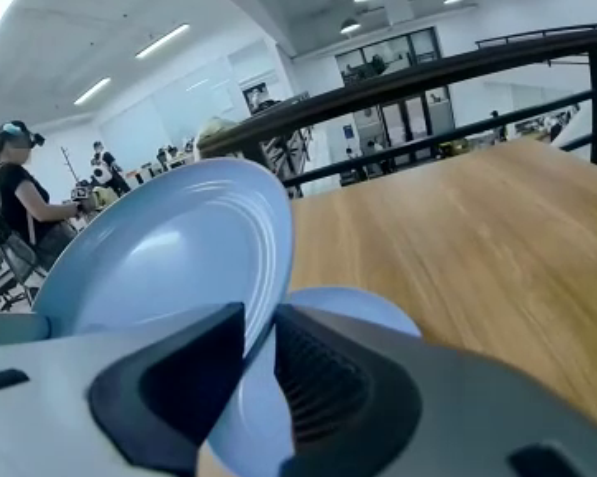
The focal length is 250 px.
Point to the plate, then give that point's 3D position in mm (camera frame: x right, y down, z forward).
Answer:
(162, 256), at (-110, 18, 187)

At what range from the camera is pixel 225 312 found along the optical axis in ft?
0.314

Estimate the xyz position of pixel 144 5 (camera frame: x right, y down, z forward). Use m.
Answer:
(-2.557, -3.867, 2.527)

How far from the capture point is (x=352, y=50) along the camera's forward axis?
5.128m

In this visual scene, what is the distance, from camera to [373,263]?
424 mm

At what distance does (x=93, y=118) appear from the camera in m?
4.420

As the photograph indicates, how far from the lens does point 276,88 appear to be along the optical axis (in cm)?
440.5

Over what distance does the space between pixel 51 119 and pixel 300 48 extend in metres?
6.233

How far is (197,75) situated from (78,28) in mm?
2472

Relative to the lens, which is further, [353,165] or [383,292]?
[353,165]

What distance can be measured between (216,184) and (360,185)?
1.808ft

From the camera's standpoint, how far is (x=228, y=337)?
0.096 metres

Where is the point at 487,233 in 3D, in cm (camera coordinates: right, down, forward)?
(31.4, 0.4, 37.6)

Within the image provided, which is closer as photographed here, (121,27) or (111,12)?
(111,12)

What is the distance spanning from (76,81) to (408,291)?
6.898 m

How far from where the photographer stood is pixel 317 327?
91 mm

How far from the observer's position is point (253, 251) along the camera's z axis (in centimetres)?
15.3
